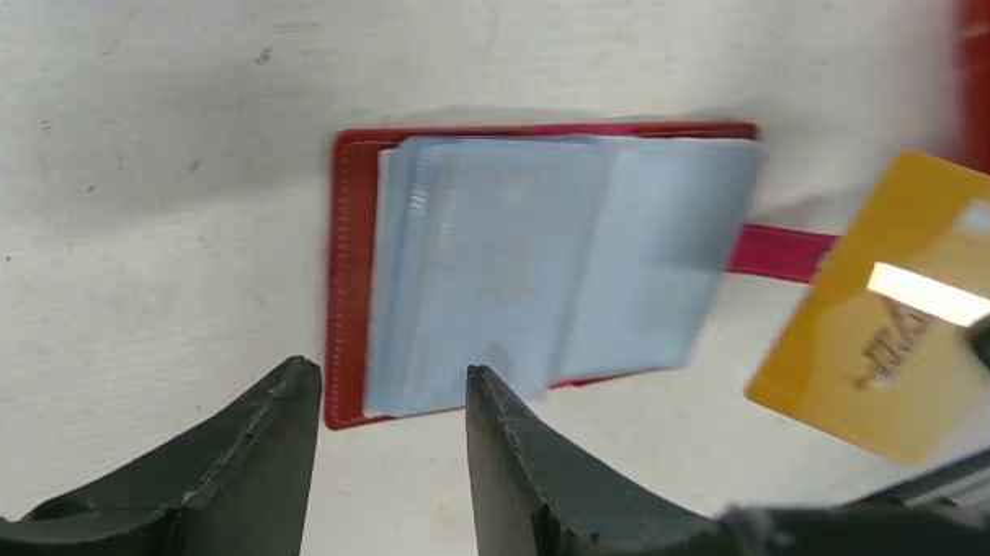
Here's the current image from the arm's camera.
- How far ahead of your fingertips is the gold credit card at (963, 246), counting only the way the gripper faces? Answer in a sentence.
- Counting only the direction the gripper points, the gold credit card is ahead of the jaw tips by 47 mm.
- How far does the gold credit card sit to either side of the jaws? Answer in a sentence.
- The lateral offset of the gold credit card from the gripper fingertips is 150 mm right.
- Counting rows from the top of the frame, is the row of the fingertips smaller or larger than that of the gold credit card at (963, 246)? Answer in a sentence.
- The row number is larger for the fingertips.
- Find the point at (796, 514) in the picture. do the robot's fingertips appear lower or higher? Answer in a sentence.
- In the picture, the robot's fingertips appear higher than the point at (796, 514).
